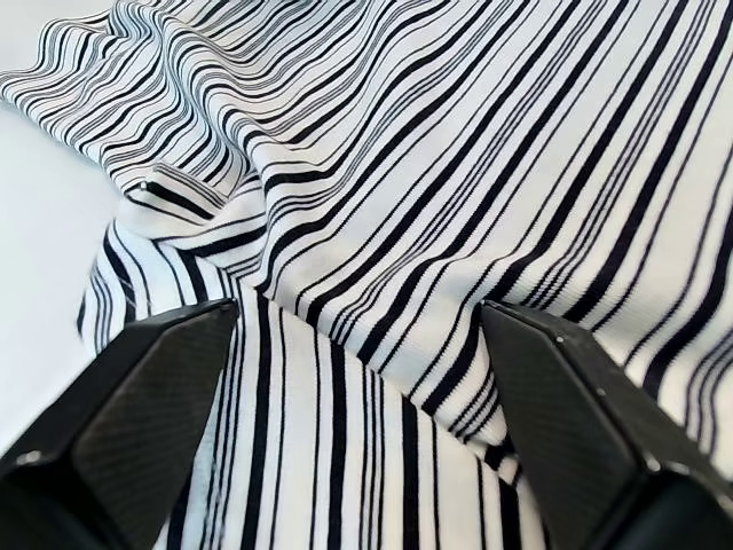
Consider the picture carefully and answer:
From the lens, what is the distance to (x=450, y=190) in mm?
118

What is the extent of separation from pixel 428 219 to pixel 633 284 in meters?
0.059

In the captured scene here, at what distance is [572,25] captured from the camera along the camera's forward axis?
0.129 meters

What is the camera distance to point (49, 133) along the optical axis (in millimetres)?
188

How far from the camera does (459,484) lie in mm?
82

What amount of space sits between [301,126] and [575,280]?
4.84 inches

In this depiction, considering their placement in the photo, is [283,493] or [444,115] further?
[444,115]

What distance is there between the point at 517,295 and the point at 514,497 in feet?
0.160

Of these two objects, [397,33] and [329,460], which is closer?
[329,460]

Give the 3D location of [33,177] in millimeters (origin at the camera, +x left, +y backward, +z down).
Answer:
(171, -175, -60)

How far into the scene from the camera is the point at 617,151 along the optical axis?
104mm

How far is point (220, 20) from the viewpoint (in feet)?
0.642

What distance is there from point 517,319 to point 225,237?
0.323 feet

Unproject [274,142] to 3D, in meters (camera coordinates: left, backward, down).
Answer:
(0.038, -0.140, -0.061)

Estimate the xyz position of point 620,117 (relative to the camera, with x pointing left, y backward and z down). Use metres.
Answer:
(-0.079, -0.109, -0.056)

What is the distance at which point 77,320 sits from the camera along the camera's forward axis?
4.78 inches

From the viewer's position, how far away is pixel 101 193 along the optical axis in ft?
0.519

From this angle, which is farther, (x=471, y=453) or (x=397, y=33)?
(x=397, y=33)

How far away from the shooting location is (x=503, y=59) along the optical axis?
0.134 m

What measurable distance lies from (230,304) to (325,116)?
0.336 ft

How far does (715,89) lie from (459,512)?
14.0 cm
